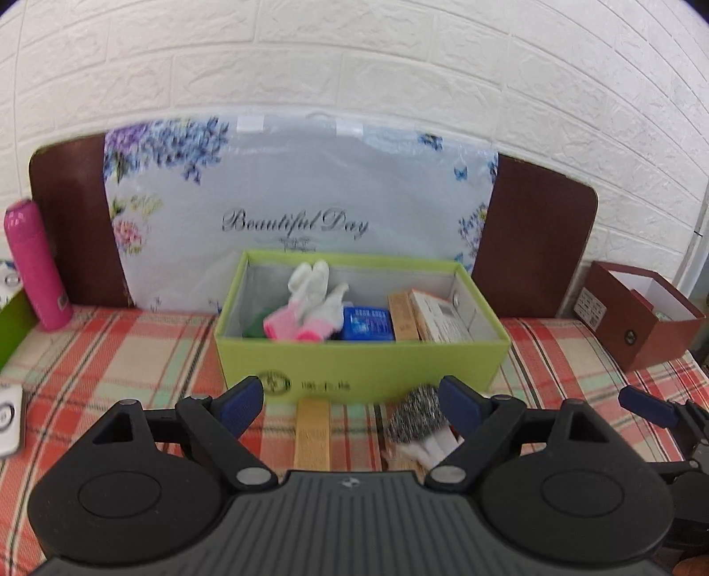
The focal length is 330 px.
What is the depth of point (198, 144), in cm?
30.1
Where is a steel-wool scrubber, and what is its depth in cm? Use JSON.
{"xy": [417, 419], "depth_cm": 26.7}
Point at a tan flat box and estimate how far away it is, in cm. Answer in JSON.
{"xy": [313, 434], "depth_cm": 26.6}
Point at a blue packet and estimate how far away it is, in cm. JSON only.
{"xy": [368, 323], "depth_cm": 34.6}
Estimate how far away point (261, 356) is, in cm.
26.9
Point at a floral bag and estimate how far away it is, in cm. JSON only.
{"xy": [301, 208], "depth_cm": 36.0}
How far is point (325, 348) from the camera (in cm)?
26.8
